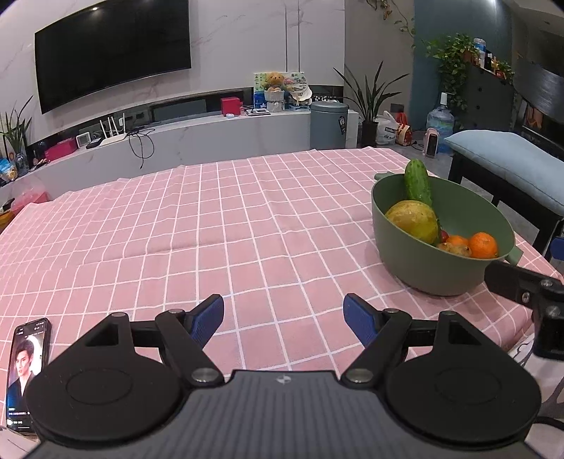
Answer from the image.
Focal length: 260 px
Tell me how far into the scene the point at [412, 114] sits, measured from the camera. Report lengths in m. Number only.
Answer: 2.181
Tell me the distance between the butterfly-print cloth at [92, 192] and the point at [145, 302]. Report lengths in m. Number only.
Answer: not found
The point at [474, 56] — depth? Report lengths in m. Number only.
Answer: 1.670
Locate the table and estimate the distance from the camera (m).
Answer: [212, 230], 0.377 m
